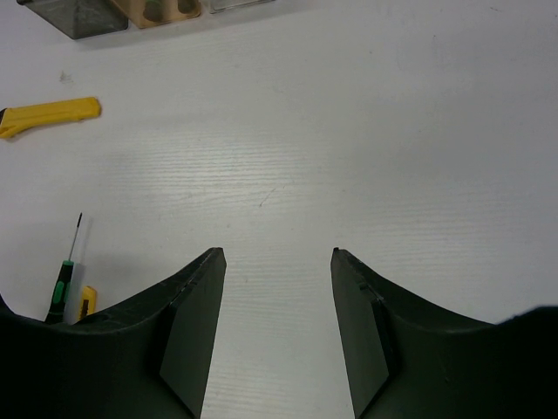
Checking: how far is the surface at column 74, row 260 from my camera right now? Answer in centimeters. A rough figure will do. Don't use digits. thirty-five centimetres
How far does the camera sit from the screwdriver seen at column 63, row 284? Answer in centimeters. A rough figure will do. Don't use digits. thirty-three centimetres
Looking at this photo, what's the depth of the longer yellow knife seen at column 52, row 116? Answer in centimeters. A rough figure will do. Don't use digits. thirty-seven centimetres
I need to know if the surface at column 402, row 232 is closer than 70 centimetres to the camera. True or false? true
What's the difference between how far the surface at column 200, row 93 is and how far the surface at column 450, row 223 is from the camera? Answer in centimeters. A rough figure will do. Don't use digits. six centimetres
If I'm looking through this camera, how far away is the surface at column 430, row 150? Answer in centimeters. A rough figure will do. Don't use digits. twenty-nine centimetres
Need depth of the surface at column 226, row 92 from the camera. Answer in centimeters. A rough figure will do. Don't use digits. thirty-four centimetres
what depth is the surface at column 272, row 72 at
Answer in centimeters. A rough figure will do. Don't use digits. thirty-three centimetres
